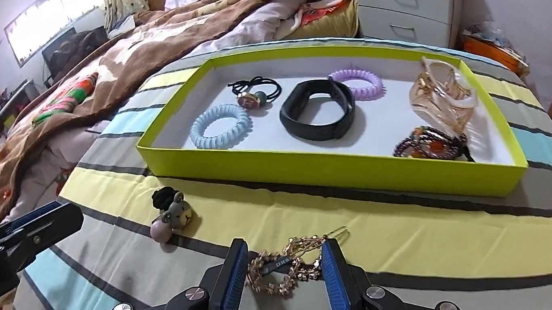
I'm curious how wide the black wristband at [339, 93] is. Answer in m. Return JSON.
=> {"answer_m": 0.055}
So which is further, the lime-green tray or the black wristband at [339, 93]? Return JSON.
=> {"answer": "black wristband"}
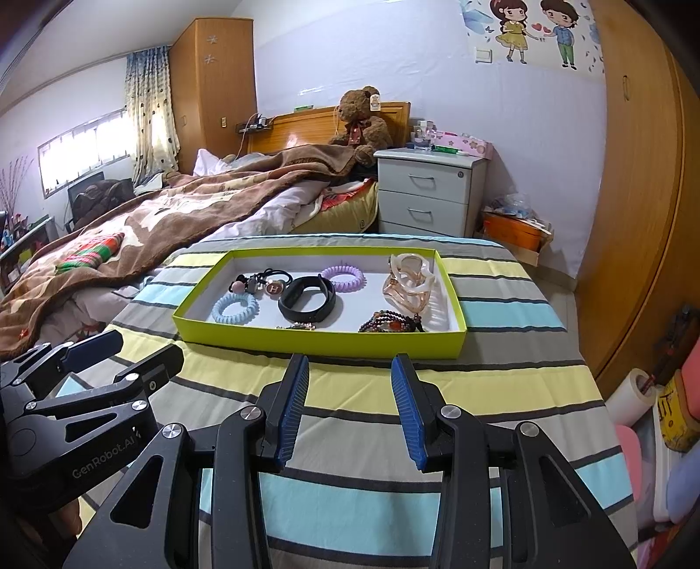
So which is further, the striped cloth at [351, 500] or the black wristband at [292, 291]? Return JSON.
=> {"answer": "black wristband"}
